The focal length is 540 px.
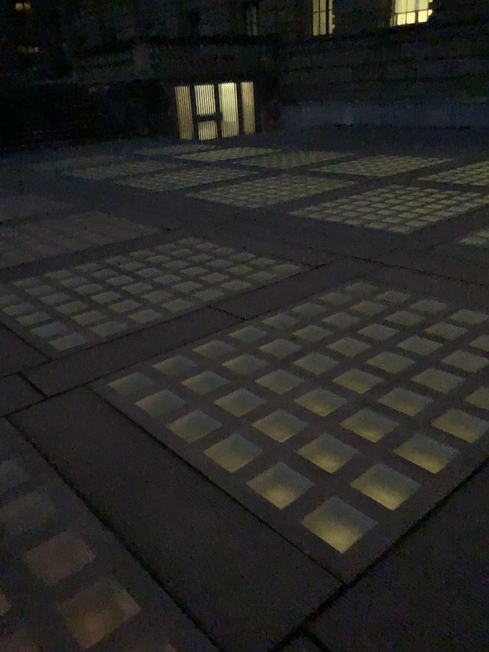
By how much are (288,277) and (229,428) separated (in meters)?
1.98

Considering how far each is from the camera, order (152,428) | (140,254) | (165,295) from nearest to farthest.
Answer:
(152,428)
(165,295)
(140,254)

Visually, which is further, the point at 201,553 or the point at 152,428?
the point at 152,428

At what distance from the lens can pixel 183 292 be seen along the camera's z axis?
3.92m

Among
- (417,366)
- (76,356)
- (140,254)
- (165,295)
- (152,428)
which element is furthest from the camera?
(140,254)

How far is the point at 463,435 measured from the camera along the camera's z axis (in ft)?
7.15

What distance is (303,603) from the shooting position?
1515 mm

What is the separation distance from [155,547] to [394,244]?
143 inches

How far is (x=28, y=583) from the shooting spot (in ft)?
5.41

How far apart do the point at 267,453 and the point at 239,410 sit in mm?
341

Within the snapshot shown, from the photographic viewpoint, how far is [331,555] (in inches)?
65.6

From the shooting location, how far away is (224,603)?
1.53m

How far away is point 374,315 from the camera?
3363 millimetres

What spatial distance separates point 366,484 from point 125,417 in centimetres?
110

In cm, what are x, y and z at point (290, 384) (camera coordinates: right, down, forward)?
(23, 32, 264)

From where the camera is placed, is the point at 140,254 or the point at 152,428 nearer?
the point at 152,428

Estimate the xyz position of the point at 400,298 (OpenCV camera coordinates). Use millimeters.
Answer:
(1041, -139, 3607)

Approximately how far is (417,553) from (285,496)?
0.48 m

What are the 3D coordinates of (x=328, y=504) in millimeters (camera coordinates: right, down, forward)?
(295, 643, 1880)

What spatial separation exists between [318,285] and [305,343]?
0.97 meters

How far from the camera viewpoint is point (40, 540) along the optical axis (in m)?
1.80

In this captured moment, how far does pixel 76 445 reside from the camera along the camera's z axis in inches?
88.9
